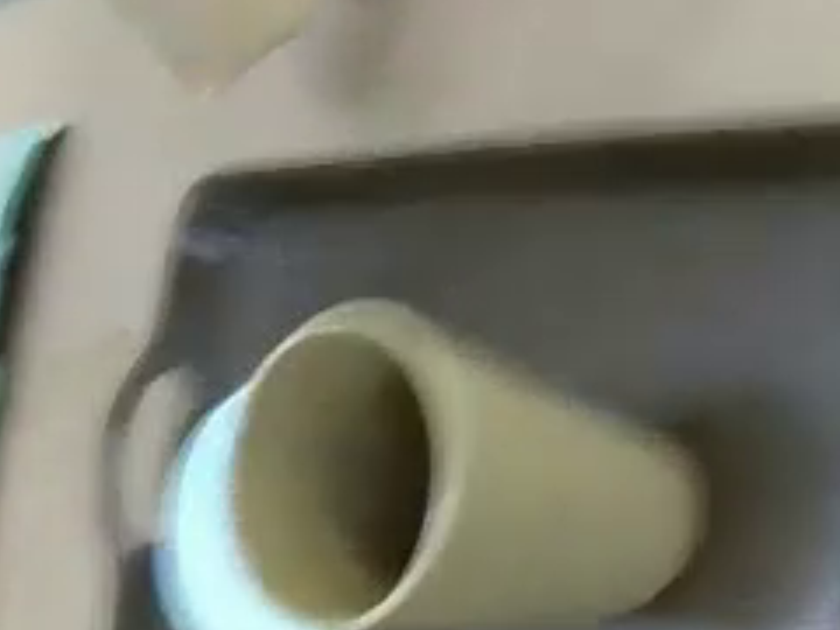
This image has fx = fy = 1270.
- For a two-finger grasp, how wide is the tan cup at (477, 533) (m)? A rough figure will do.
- Approximately 0.08 m.
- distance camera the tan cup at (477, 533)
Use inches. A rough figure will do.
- Approximately 13 in.
